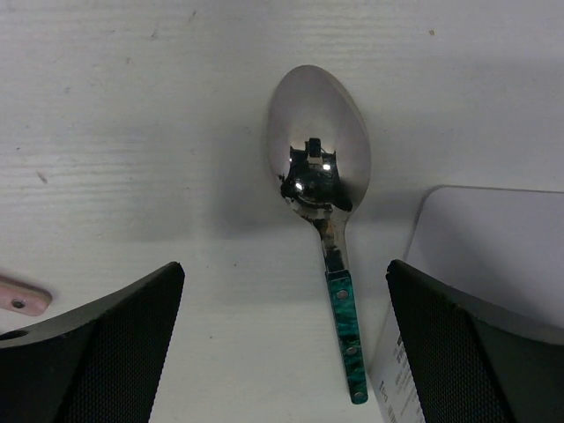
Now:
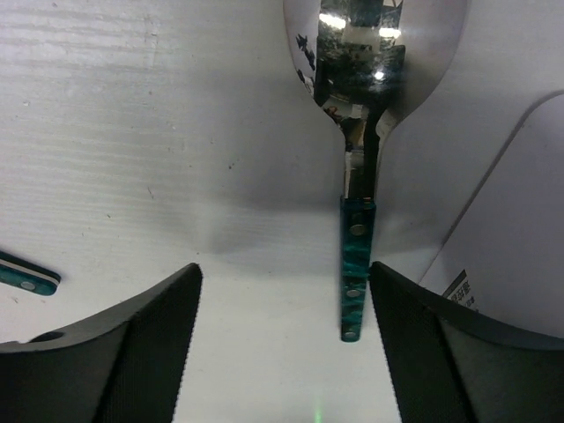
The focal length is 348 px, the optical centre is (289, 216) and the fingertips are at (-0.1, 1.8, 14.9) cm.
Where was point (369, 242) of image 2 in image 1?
[353, 303]
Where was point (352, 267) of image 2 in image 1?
[345, 326]
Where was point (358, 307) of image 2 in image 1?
[359, 363]
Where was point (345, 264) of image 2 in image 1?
[339, 325]
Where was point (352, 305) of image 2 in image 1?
[354, 362]
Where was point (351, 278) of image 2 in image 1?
[346, 337]
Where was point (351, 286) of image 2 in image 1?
[348, 344]
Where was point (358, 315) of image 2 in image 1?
[361, 373]
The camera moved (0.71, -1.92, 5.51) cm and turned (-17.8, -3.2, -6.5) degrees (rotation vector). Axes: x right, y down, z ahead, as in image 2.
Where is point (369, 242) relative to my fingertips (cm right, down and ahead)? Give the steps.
In image 1: (353, 303)
Lens distortion: small
Without the rotation = (353, 303) rotated by (17.8, 3.2, 6.5) degrees = (367, 201)
Parallax in y = 201 - 242 = -41 px
Pixels from centre = 201 - 216 = -15 px
Depth = (focal length * move down - pixels from centre * move ahead) / parallax = (348 * (-1.92) - (-15) * 5.51) / (-41) = (-668.16 - (-82.65)) / (-41) = -585.51 / (-41) = 14.3 cm
Right of the camera = (x - centre x) * depth / focal length = (369 - 289) * 14.3 / 348 = 3.3 cm
Down from the camera = (y - centre y) * depth / focal length = (242 - 216) * 14.3 / 348 = 1.1 cm
Offset = (right, down, depth) - fingertips = (3.3, 1.1, 14.3) - (-0.1, 1.8, 14.9) = (3.4, -0.7, -0.6) cm
Would the fingertips close on that exact spot? maybe
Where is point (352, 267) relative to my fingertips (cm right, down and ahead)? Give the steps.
In image 1: (345, 326)
Lens distortion: small
Without the rotation = (345, 326) rotated by (17.8, 3.2, 6.5) degrees = (356, 222)
Parallax in y = 222 - 267 = -45 px
Pixels from centre = 222 - 216 = 6 px
Depth = (focal length * move down - pixels from centre * move ahead) / parallax = (348 * (-1.92) - 6 * 5.51) / (-45) = (-668.16 - 33.06) / (-45) = -701.22 / (-45) = 15.6 cm
Right of the camera = (x - centre x) * depth / focal length = (352 - 289) * 15.6 / 348 = 2.8 cm
Down from the camera = (y - centre y) * depth / focal length = (267 - 216) * 15.6 / 348 = 2.3 cm
Offset = (right, down, depth) - fingertips = (2.8, 2.3, 15.6) - (-0.1, 1.8, 14.9) = (2.9, 0.5, 0.7) cm
Would the fingertips close on that exact spot? maybe
